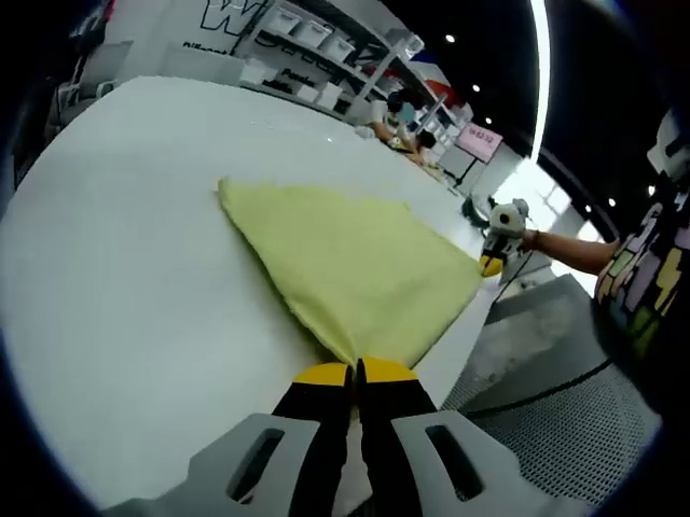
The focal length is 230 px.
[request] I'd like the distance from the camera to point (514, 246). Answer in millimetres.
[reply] ~369 millimetres.
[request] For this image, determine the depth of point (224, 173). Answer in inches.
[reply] ~8.5 inches.
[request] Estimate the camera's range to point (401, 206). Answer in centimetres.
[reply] ~43.3 centimetres.
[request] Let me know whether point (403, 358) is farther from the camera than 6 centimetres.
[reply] Yes.
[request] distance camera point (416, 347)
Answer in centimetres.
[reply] ~15.4 centimetres.
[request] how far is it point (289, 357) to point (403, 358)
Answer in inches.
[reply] ~2.9 inches.
